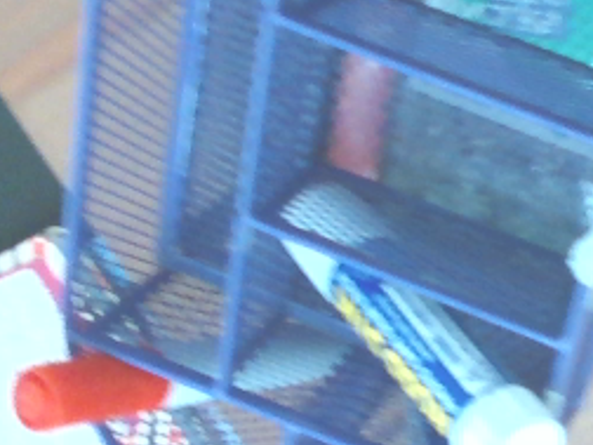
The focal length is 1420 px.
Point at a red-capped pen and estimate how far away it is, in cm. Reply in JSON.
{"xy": [88, 389], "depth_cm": 30.1}
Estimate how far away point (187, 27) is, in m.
0.316
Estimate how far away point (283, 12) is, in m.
0.271
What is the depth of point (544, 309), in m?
0.297
